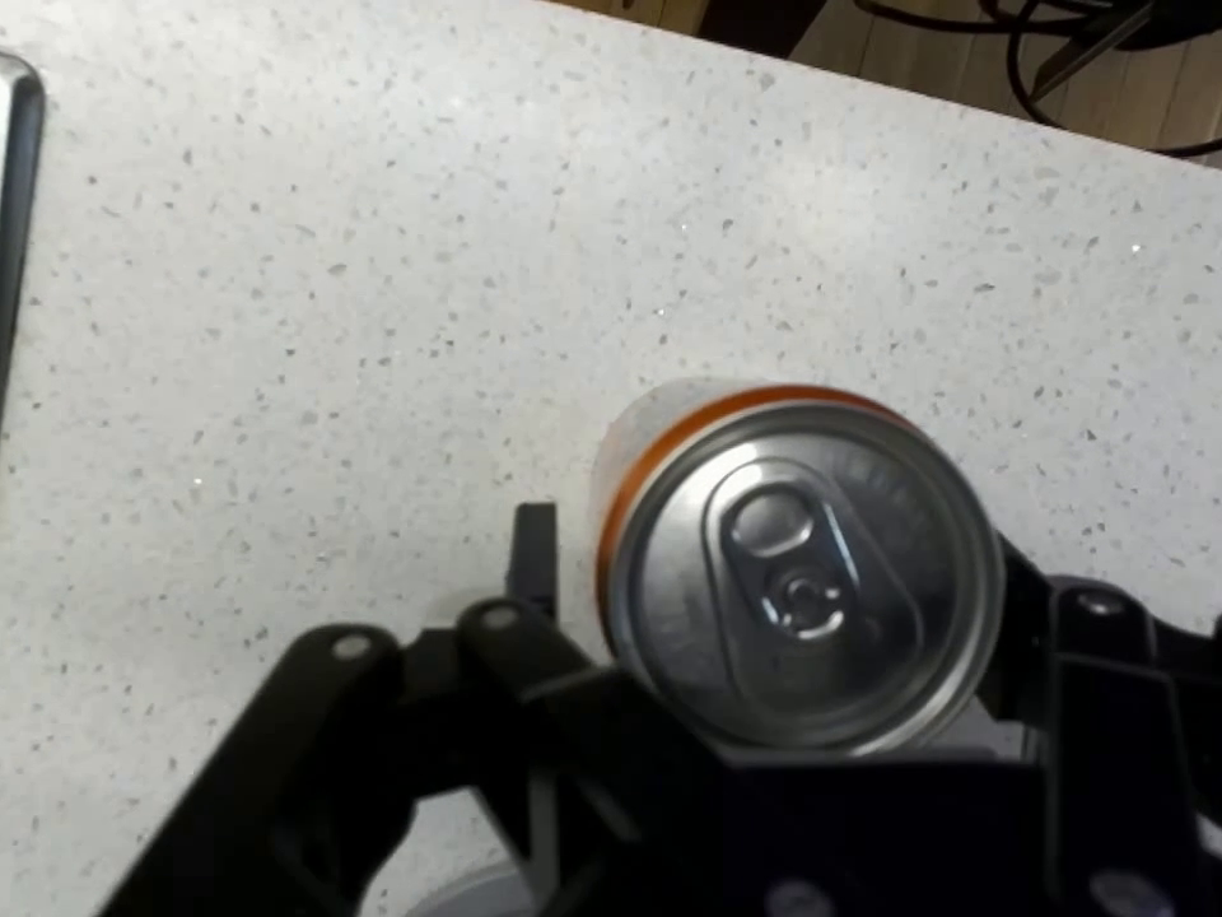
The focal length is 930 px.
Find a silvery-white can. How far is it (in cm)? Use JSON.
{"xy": [800, 555], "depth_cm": 13.7}
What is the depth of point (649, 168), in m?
0.22
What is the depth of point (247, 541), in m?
0.23
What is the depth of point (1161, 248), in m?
0.22
